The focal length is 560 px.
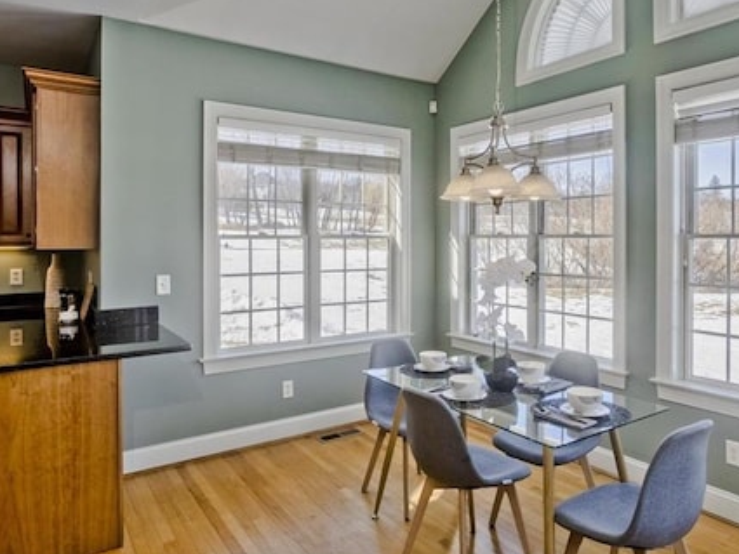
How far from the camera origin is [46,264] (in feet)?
16.3

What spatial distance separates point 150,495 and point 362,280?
6.75ft

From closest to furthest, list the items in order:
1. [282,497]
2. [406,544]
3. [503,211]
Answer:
[406,544]
[282,497]
[503,211]

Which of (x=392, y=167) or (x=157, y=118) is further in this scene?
(x=392, y=167)

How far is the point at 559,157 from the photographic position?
11.9 feet

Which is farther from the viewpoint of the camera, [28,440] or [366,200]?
[366,200]

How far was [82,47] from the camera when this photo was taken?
4.19 metres

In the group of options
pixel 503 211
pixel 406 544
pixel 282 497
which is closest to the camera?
pixel 406 544

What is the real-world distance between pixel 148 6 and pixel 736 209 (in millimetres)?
3541

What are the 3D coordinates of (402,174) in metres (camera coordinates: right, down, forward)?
(0.29, -0.86, 4.65)

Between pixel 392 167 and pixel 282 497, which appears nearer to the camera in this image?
pixel 282 497

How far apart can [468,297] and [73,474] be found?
285 centimetres

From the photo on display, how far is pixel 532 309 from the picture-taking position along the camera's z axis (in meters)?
3.92

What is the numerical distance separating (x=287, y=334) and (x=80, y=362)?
5.65 ft

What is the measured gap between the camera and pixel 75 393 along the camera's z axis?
2.78 metres

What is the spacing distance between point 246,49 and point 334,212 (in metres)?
1.32

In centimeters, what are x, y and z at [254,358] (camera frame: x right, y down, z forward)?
(-79, 57, 416)

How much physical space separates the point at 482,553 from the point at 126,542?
1709 millimetres

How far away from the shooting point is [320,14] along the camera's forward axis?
3.87m

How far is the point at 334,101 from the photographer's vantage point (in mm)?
4347

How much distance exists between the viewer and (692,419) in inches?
114

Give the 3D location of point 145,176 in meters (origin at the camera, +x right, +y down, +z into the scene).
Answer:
(-1.40, -0.65, 3.76)

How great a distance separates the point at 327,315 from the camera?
14.7ft
